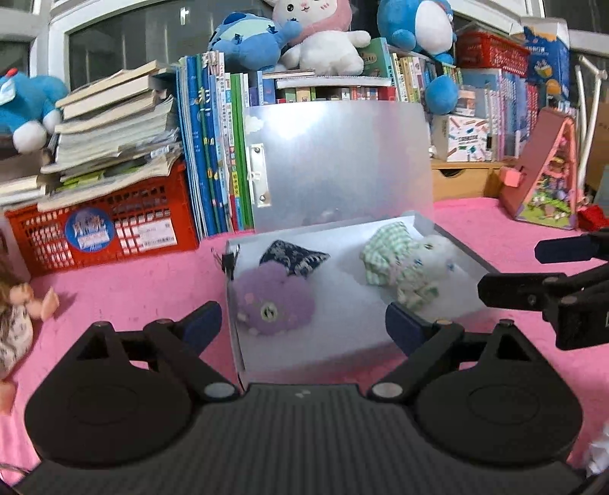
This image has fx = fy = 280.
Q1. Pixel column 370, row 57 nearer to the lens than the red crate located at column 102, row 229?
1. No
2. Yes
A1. 1. No

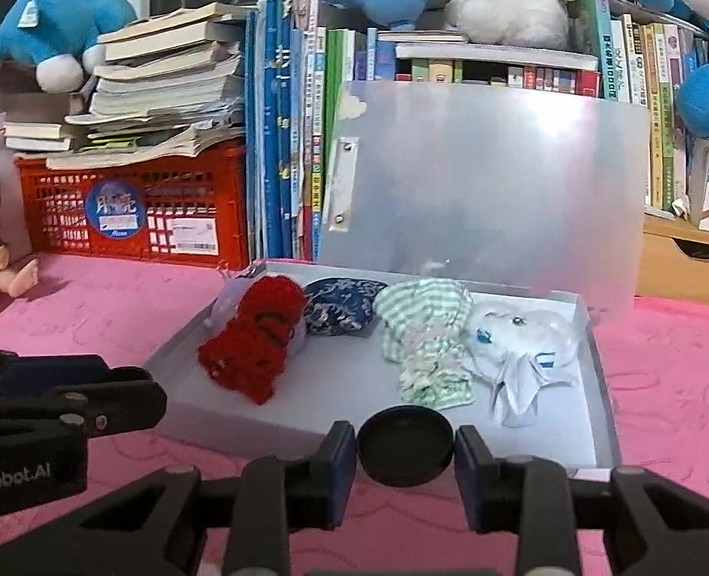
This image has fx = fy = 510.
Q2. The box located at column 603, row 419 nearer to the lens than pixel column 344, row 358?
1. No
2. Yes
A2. 2. Yes

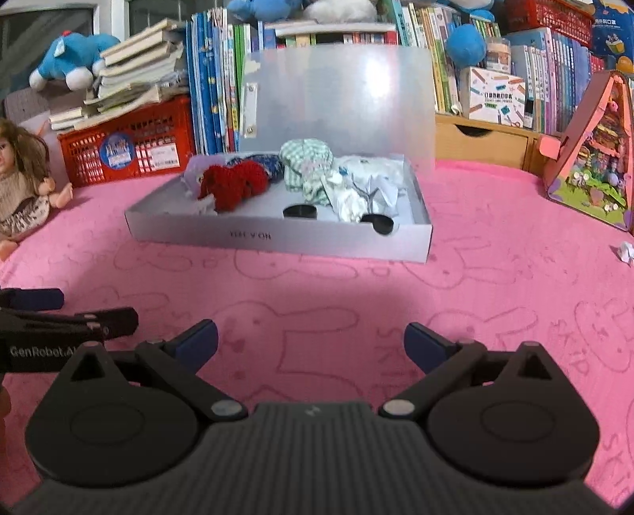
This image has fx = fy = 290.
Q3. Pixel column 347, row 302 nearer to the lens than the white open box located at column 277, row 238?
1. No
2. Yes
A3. 2. Yes

